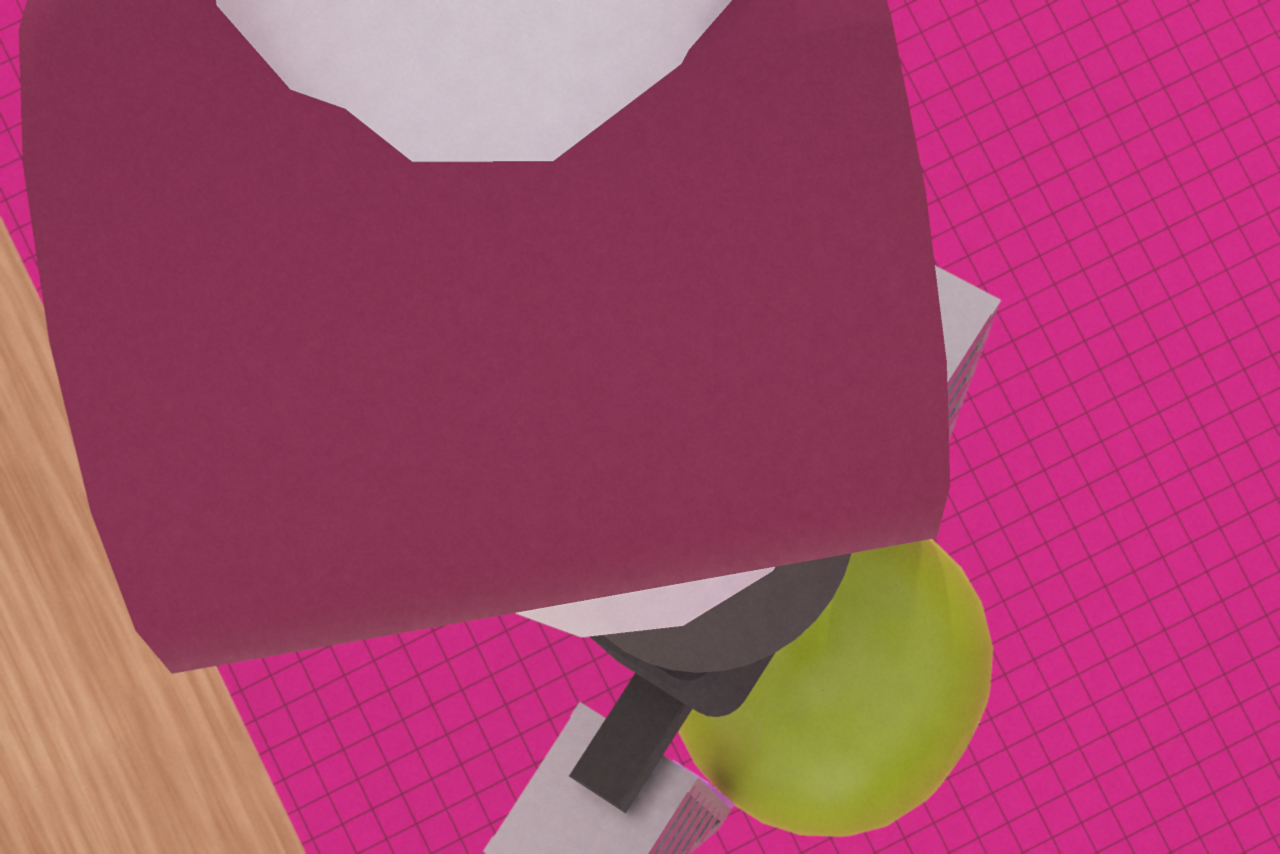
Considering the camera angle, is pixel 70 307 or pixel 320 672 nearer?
pixel 70 307

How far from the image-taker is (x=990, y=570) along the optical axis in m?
0.819

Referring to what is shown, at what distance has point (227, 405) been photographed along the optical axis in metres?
0.292

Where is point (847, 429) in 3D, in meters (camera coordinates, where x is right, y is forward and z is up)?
(0.025, 0.303, 0.000)

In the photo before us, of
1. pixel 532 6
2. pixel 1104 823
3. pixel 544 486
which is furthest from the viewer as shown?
pixel 1104 823

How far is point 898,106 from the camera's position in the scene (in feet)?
0.959

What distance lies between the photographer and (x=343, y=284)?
28.9 centimetres

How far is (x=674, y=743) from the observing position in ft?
2.662

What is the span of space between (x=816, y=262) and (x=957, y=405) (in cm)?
24.3

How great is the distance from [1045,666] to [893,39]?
0.547 meters

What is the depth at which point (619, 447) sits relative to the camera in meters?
0.300

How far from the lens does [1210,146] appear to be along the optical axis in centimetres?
83.7

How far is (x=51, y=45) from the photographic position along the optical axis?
30.1cm

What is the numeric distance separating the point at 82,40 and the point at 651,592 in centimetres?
12.1

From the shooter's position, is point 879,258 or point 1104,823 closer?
point 879,258

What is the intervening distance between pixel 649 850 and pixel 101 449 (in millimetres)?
218

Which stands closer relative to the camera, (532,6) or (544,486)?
(532,6)

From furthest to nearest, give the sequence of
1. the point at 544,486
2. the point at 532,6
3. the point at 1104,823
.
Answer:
the point at 1104,823
the point at 544,486
the point at 532,6

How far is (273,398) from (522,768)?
0.531m

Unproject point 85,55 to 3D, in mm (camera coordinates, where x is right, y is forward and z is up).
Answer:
(-67, 299, 45)

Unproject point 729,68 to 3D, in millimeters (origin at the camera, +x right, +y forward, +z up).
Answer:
(11, 293, 43)

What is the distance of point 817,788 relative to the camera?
21.24 inches

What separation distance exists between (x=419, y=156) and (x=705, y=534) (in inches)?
2.42
